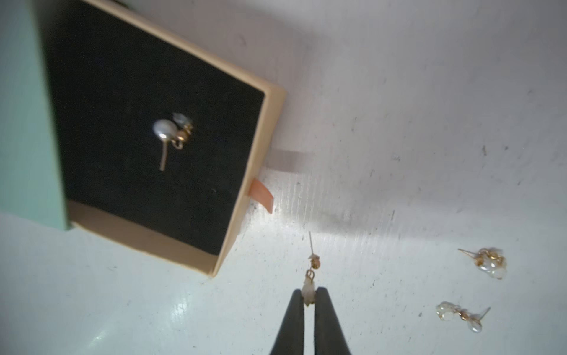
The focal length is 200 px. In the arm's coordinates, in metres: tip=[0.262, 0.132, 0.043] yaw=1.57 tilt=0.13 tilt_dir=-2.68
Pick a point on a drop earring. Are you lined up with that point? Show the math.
Drop earring: at (310, 270)
Spot straight below the gripper: (300, 251)
Offset right in the picture ≈ 0.006 m
Offset up in the picture ≈ -0.011 m
Picture right, in the arm's axes = (cos(yaw), sin(yaw)) = (cos(1.57), sin(1.57)) = (0.001, 1.000)
Picture up, in the arm's axes = (-sin(yaw), cos(yaw)) = (-1.000, 0.001)
Move = offset right × picture right + offset up × picture up = 0.006 × (0.001, 1.000) + (-0.011) × (-1.000, 0.001) = (0.011, 0.006) m
Goal = tip + move = (0.262, 0.132) + (0.011, 0.006) = (0.273, 0.138) m
Length of the move = √(0.011² + 0.006²) = 0.013 m
Lined up (within 0.02 m)? 0.013 < 0.02, so yes
